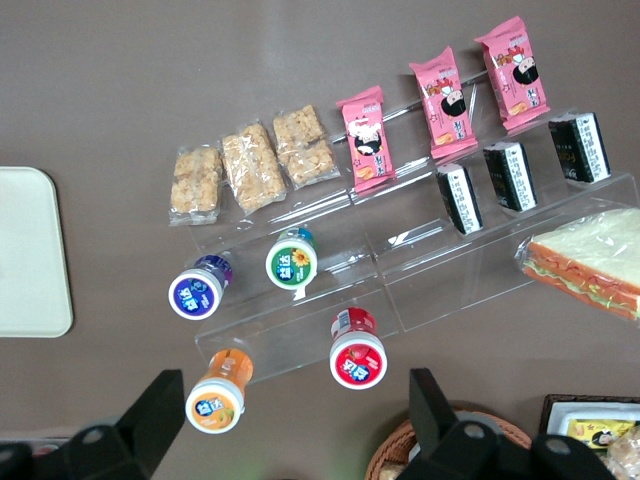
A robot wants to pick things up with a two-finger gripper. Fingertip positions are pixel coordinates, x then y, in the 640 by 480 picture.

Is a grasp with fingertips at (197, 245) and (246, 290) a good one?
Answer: No

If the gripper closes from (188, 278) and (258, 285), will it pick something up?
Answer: No

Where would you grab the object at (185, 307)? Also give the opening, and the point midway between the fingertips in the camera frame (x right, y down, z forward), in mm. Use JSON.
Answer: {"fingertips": [[178, 265], [227, 308]], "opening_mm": 75, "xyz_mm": [-141, 54, 449]}

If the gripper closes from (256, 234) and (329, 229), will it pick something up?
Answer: No

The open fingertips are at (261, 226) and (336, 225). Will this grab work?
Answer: No

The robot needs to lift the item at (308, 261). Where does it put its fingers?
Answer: [[262, 247], [325, 268]]

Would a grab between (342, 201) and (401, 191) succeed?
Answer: No

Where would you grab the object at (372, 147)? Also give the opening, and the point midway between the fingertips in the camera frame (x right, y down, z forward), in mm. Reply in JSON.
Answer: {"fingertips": [[341, 149], [391, 138]], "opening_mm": 68, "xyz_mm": [55, -128, 513]}

